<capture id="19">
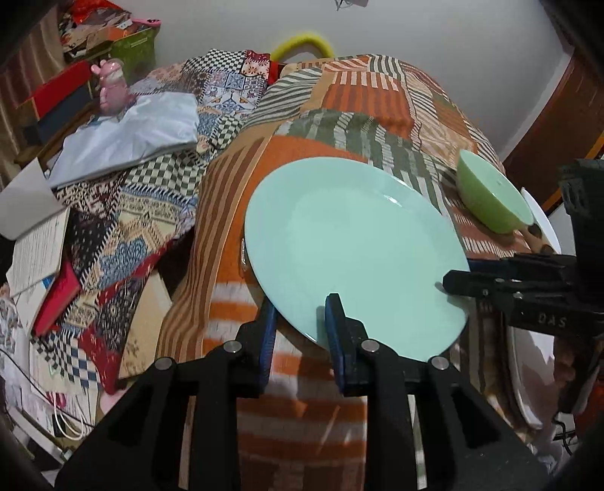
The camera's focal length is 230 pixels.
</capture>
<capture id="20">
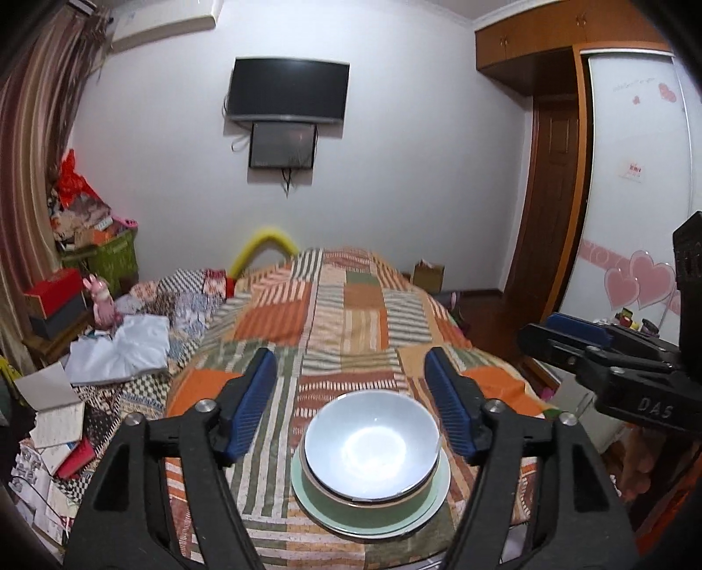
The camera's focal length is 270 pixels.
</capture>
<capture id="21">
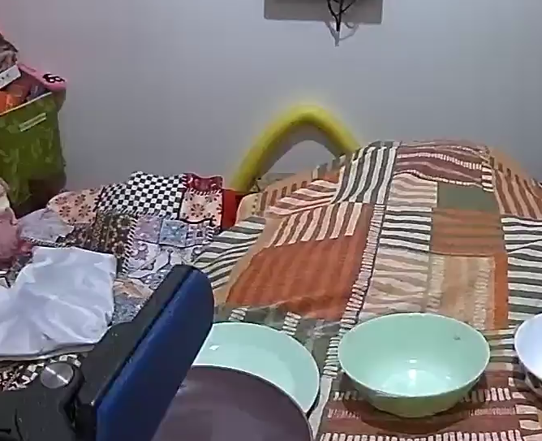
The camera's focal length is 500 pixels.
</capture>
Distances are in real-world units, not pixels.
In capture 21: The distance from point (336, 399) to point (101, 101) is 65.5 inches.
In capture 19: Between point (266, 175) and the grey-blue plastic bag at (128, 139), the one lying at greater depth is the grey-blue plastic bag at (128, 139).
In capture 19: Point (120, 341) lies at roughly 7.6 inches from the camera.
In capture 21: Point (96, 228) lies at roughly 46.7 inches from the camera.
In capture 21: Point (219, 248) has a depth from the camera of 34.7 inches.
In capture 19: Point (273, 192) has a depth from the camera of 6.5 inches.
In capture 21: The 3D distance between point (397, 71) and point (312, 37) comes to 12.8 inches.
